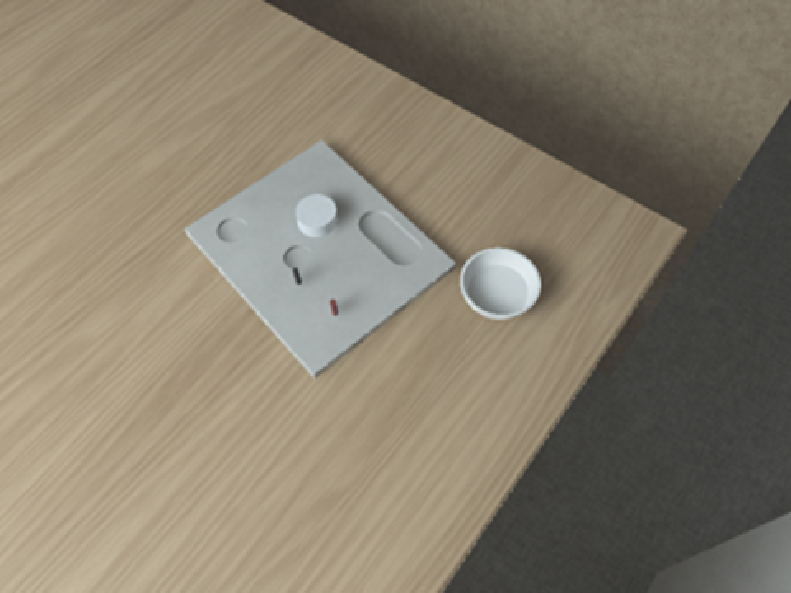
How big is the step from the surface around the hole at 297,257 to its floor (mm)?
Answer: Approximately 4 mm
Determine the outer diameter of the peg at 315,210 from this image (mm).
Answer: Approximately 34 mm
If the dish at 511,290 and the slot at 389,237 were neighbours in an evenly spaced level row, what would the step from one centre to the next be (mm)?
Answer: Approximately 101 mm
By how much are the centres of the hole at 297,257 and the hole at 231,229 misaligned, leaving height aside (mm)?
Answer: Approximately 64 mm
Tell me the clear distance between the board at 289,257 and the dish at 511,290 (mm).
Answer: Approximately 12 mm
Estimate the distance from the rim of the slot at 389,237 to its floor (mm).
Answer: Approximately 6 mm
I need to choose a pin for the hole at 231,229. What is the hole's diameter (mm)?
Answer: Approximately 26 mm
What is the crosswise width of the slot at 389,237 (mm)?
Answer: Approximately 30 mm
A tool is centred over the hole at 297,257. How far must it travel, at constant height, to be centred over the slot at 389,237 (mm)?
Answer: Approximately 78 mm
